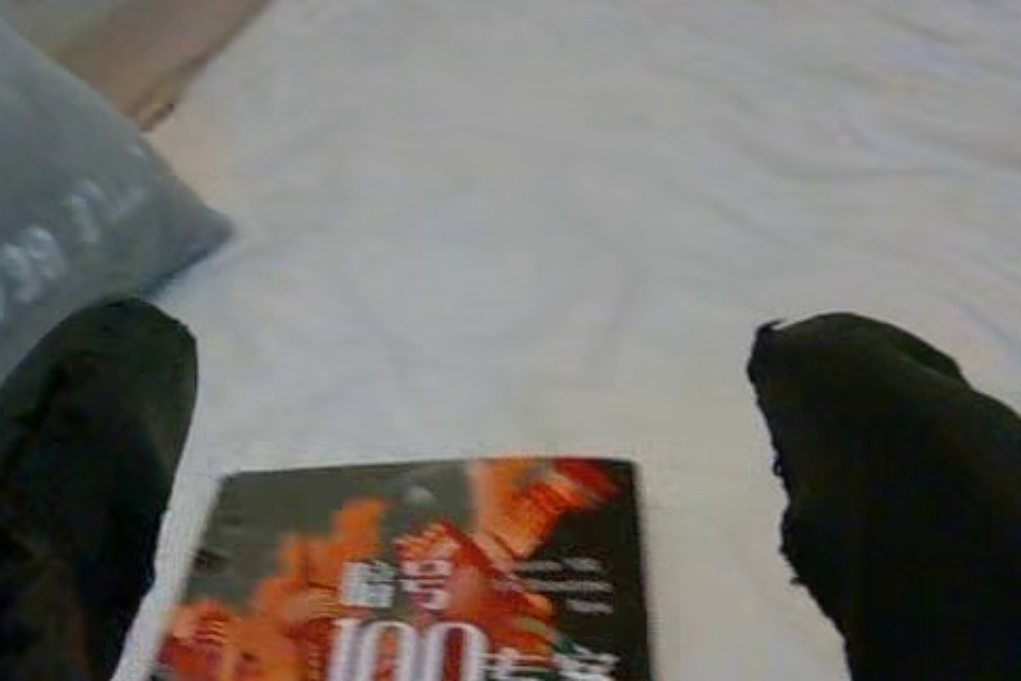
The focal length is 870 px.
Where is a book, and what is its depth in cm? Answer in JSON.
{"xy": [398, 620], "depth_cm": 25.5}
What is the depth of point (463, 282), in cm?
41.7
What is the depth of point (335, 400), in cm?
36.6
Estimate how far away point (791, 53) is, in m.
0.54
